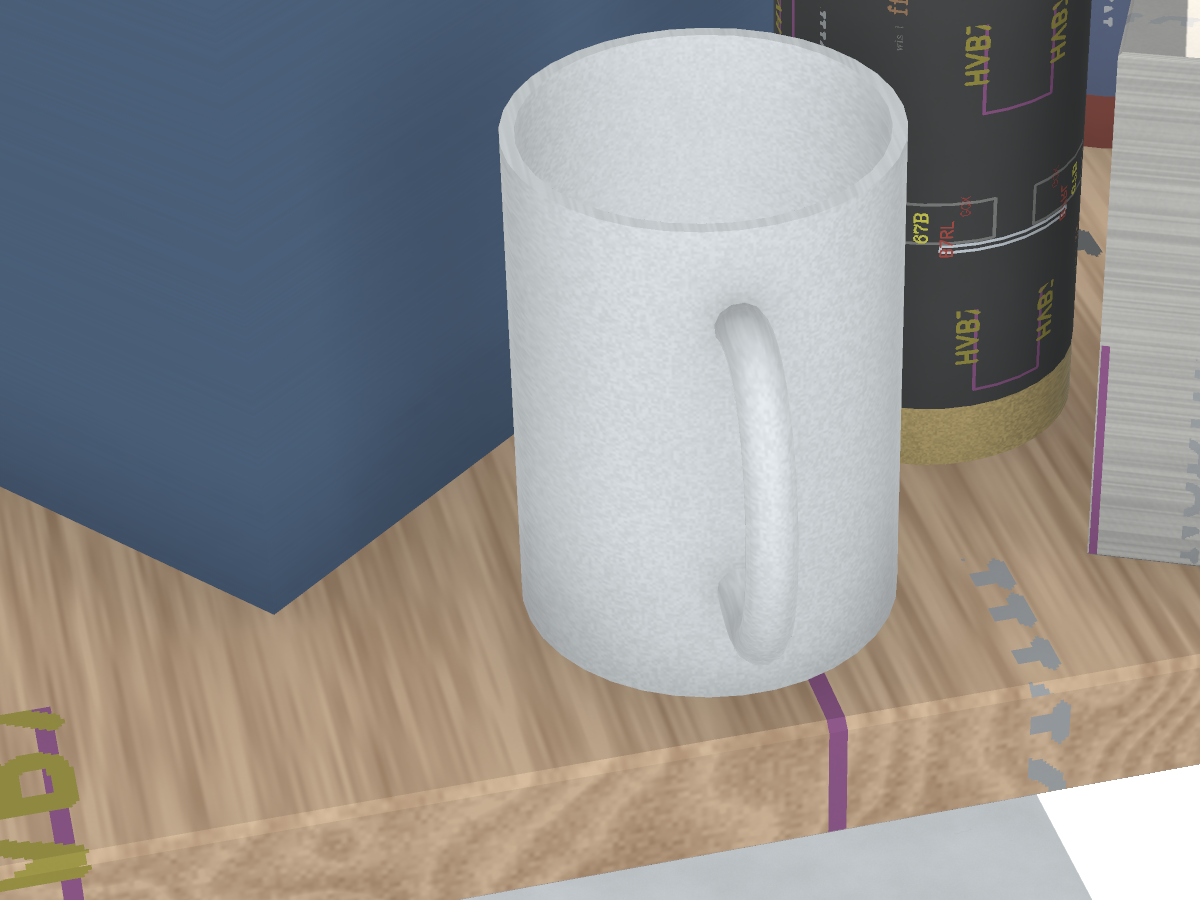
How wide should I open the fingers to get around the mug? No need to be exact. 78 mm
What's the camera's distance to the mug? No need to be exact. 677 mm
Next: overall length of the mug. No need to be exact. 135 mm
